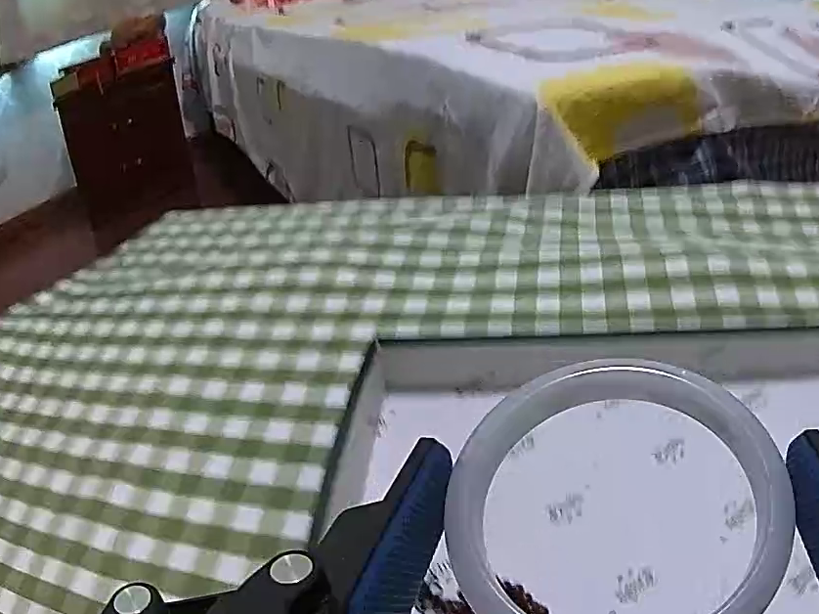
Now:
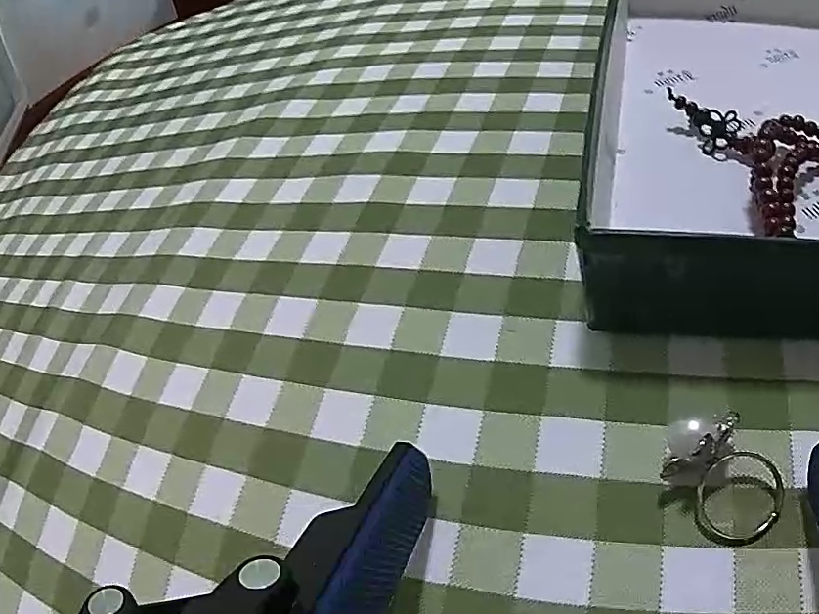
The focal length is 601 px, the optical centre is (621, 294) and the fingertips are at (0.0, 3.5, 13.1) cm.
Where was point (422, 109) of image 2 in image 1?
[226, 477]
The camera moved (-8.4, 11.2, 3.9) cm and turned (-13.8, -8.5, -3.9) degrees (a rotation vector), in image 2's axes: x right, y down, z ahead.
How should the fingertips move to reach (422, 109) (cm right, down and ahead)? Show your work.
In image 1: (226, 477)
Lens distortion: too large to triangulate
Depth ≈ 22.9 cm
Right of the camera ≈ -8.2 cm
Down from the camera ≈ -7.6 cm
Offset = (right, down, depth) - fingertips = (-8.2, -7.6, 22.9) - (0.0, 3.5, 13.1) = (-8.2, -11.1, 9.8) cm
Would the fingertips close on that exact spot? no
